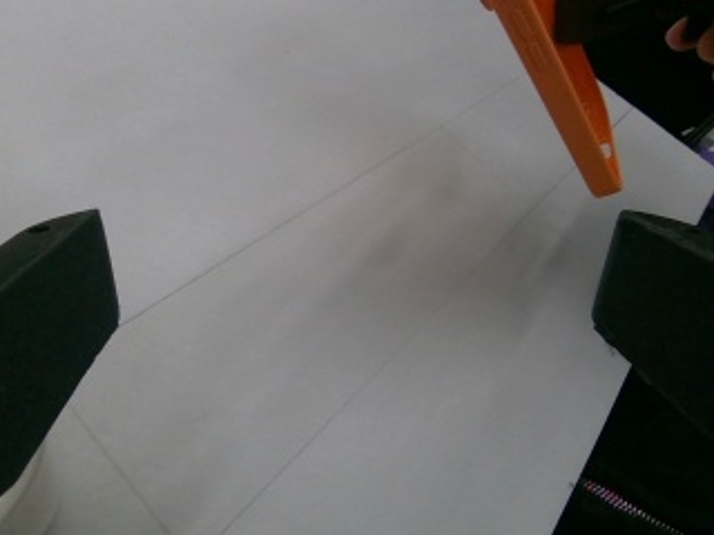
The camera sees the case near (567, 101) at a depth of 7.8 in.
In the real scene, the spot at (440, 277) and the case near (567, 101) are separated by 4.8 in, point to point.
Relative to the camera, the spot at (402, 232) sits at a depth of 11.7 in.
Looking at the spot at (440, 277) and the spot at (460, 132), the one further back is the spot at (460, 132).
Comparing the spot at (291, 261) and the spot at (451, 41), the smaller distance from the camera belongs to the spot at (291, 261).
